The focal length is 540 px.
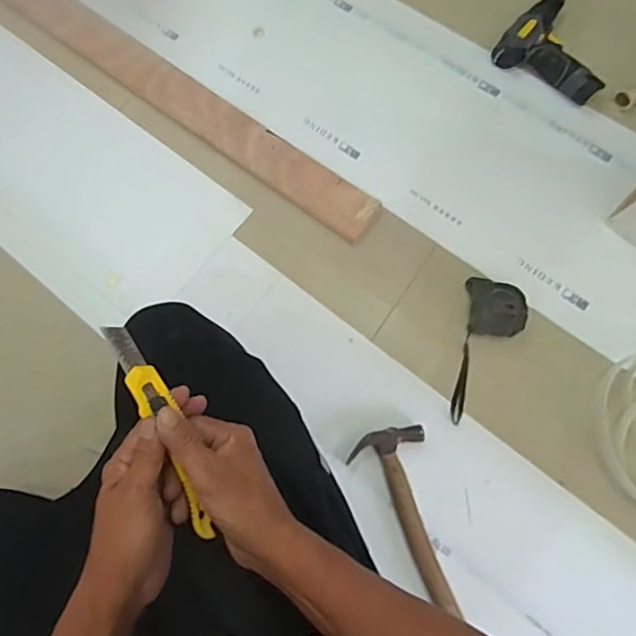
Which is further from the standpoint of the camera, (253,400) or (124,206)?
(124,206)

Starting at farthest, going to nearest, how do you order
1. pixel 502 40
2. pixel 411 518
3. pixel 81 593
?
pixel 502 40, pixel 411 518, pixel 81 593

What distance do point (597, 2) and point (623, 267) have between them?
0.530m

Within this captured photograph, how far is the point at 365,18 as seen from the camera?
3.299ft

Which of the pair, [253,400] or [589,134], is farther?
[589,134]

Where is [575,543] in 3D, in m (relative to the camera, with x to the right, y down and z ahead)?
(0.329, 0.289, 0.817)

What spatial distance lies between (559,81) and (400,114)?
270 mm

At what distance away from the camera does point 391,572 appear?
78.7cm

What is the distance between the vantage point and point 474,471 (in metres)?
0.824

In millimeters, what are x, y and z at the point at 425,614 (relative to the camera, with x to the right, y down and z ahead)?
(66, 191, 397)

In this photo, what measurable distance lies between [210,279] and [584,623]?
671 millimetres

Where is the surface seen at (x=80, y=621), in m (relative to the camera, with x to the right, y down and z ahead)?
(-0.161, 0.201, 0.367)

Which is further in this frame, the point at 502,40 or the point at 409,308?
the point at 502,40

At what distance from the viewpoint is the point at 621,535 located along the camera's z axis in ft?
2.706

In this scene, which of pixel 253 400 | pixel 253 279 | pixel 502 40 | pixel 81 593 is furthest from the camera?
pixel 502 40

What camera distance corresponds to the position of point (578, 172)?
3.176 feet

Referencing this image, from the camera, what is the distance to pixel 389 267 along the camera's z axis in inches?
35.07

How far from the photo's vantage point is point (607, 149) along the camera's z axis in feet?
3.192

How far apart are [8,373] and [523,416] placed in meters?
0.787

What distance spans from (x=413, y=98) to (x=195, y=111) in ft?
1.300

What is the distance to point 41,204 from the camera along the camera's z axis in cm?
85.1

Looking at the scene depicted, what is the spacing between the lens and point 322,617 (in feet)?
1.360

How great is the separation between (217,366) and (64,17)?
857mm
